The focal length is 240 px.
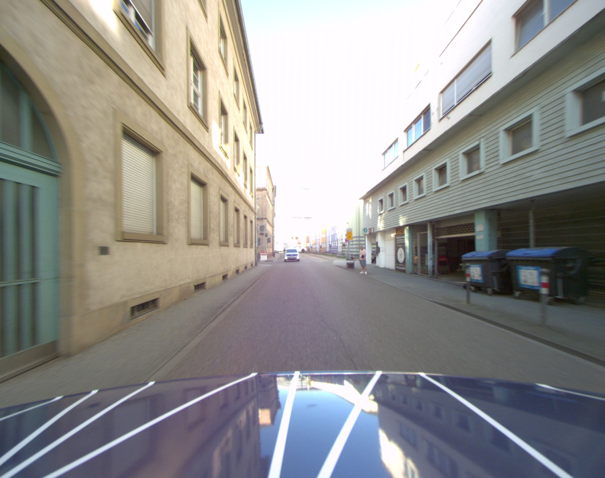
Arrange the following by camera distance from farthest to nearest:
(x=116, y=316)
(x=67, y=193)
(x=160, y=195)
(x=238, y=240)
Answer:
(x=238, y=240) > (x=160, y=195) > (x=116, y=316) > (x=67, y=193)

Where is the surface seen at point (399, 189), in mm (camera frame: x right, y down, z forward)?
(6081, -3071, 15506)

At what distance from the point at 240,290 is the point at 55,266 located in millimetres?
6276

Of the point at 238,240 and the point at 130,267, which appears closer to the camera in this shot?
the point at 130,267

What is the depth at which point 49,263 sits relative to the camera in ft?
11.1

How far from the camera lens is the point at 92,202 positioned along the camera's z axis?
394cm

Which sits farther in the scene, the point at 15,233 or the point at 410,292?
the point at 410,292

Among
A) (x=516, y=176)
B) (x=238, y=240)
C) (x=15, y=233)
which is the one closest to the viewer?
(x=15, y=233)

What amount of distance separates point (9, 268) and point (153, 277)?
226cm

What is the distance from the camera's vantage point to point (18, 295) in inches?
117

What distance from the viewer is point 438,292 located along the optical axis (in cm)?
913

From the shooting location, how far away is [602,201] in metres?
7.14

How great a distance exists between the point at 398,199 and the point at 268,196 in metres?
25.6

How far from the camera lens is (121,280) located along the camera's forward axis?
4470 mm

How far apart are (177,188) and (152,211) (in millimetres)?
1290

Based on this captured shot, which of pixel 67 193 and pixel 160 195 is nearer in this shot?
pixel 67 193

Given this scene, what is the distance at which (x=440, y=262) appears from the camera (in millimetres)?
14968

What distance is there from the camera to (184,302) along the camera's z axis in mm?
6852

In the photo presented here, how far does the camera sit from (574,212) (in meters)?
9.58

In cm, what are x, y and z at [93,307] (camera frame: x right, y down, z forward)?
(-343, 112, 385)

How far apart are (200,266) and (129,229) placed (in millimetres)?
3275

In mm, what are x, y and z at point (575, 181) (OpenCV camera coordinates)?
(6551, -1365, 6022)

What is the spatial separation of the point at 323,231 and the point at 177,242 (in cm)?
6528
